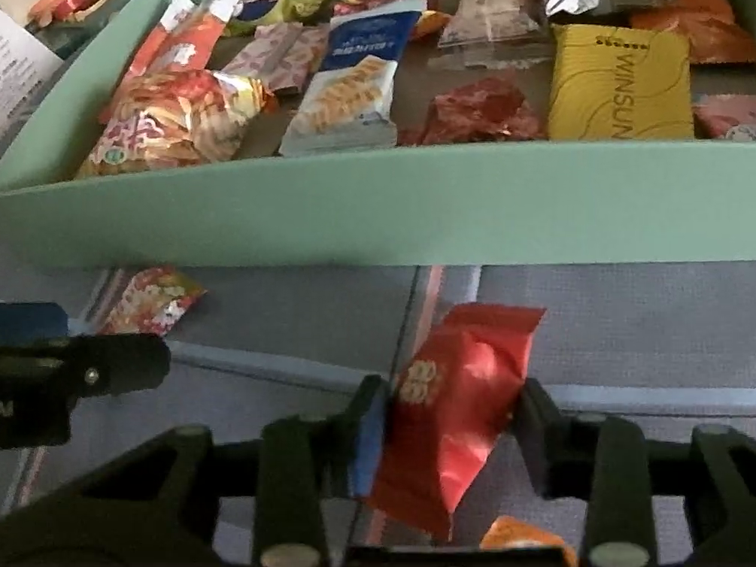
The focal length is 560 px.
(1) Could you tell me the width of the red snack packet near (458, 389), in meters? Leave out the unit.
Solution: 0.027
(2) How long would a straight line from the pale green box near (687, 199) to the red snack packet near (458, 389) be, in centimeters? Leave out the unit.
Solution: 9.5
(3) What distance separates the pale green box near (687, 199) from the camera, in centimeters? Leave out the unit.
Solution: 16.4
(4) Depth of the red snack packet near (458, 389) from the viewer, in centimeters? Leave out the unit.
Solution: 12.6
